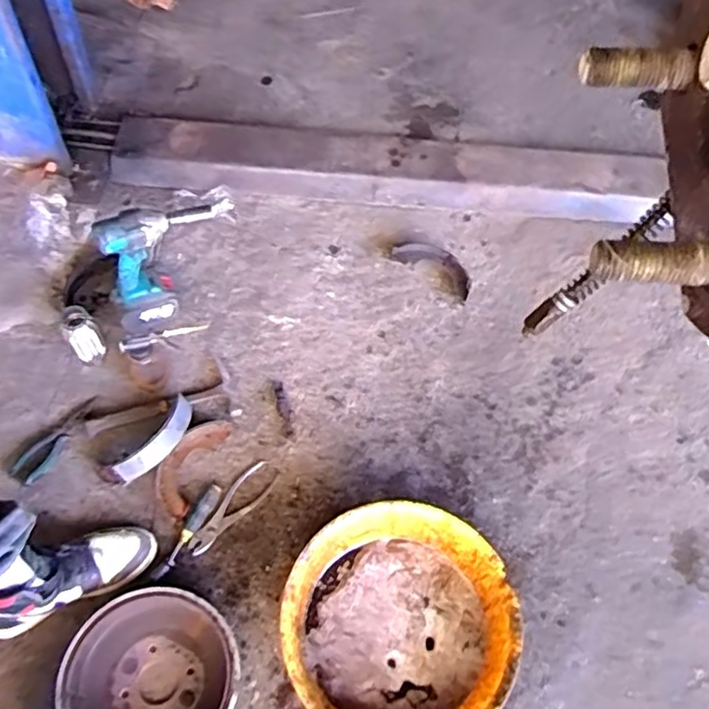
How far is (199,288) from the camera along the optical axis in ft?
4.595

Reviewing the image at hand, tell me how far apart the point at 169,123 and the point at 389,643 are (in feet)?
4.252

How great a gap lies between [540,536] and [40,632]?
32.73 inches

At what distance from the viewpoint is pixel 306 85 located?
5.938 feet

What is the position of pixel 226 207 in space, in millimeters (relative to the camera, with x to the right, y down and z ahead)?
(-294, -338, 1514)

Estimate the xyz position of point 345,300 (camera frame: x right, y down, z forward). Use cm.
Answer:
(-1.9, -11.6, 141.7)

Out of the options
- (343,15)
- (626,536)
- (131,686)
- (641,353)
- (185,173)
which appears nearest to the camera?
(131,686)

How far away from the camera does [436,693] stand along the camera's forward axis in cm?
96.6

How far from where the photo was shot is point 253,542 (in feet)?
3.658

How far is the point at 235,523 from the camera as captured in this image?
1.134 m

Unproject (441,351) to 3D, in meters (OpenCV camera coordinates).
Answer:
(0.183, -0.006, 1.365)

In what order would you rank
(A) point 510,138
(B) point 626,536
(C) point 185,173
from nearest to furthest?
(B) point 626,536 < (C) point 185,173 < (A) point 510,138

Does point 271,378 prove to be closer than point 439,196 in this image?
Yes

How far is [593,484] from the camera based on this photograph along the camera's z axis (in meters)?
1.217

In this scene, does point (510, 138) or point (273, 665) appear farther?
point (510, 138)

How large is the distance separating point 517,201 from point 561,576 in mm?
880

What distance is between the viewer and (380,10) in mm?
2042

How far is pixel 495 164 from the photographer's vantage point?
1.638m

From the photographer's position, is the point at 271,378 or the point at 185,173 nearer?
the point at 271,378

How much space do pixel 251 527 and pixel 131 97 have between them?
1.133 metres

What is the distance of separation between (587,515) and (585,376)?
12.04 inches

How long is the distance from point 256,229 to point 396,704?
39.95 inches

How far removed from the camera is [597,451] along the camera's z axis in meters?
1.256
